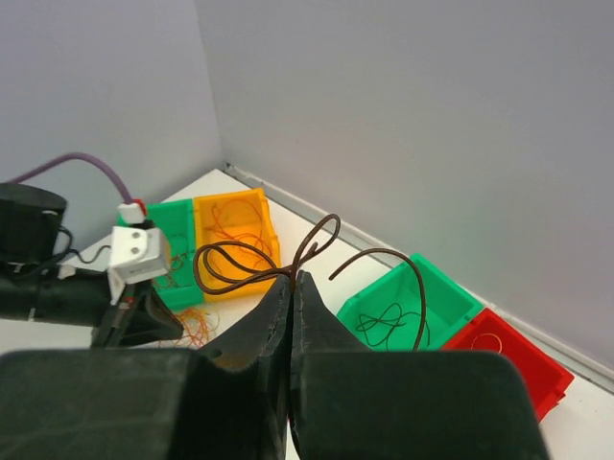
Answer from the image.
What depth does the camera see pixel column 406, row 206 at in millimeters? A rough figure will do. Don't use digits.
six hundred five millimetres
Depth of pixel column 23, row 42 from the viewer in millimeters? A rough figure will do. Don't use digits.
four hundred eighty-nine millimetres
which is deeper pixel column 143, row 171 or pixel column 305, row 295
pixel column 143, row 171
